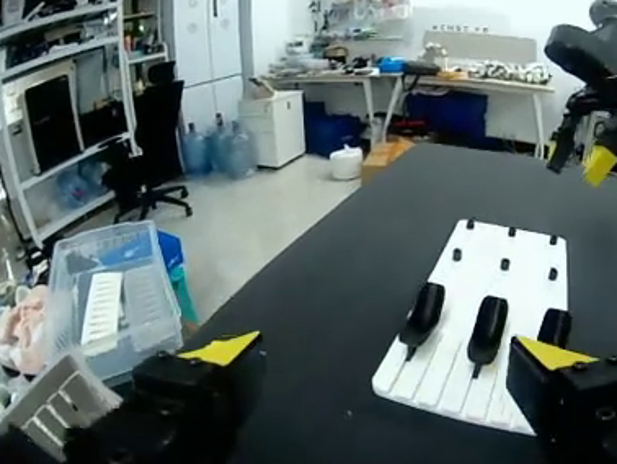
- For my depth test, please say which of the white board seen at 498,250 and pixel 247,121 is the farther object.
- Given the white board seen at 498,250 and pixel 247,121, the farther one from the lens is pixel 247,121.
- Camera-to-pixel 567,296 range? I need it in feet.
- Along the camera's viewing axis, pixel 567,296 is 1.0 ft out.
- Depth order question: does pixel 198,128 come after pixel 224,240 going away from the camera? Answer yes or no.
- Yes
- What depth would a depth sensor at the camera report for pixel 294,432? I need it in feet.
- The distance from the camera to pixel 294,432 is 0.8 ft.
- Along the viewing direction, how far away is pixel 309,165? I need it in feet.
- Relative to the camera, pixel 309,165 sits at a depth of 9.7 ft.
